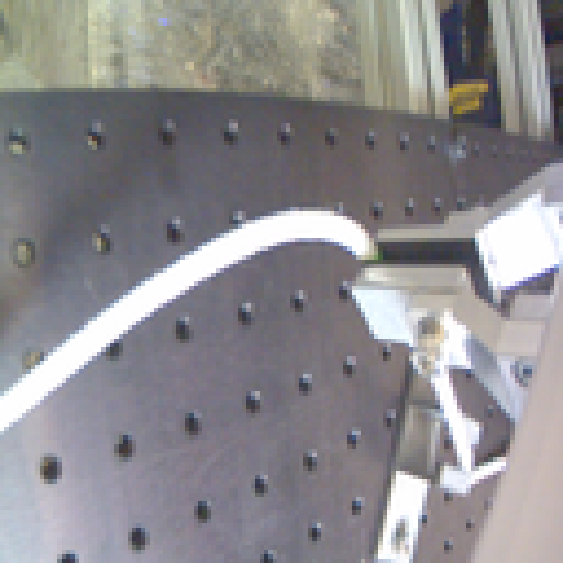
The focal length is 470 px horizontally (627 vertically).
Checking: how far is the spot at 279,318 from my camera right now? The camera is 17.6 cm from the spot at 279,318.
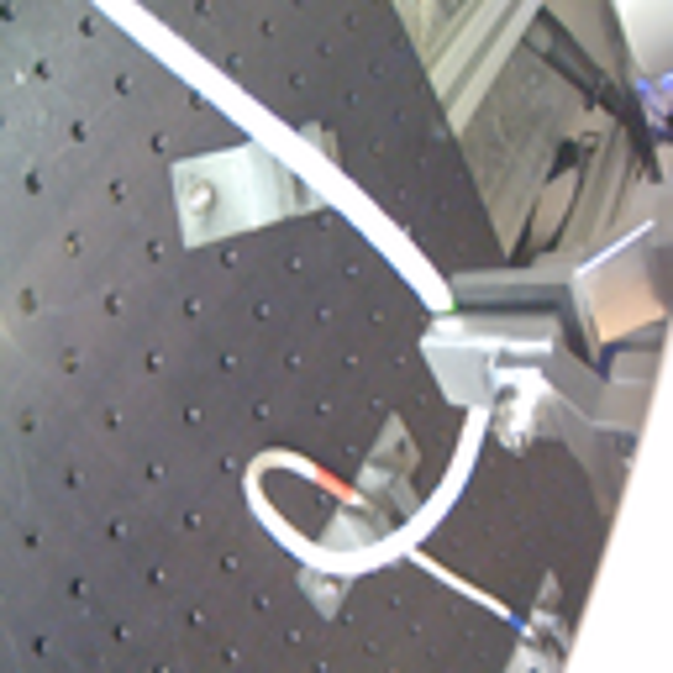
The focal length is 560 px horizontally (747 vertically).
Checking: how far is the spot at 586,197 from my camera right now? The camera is 50.0 cm from the spot at 586,197.
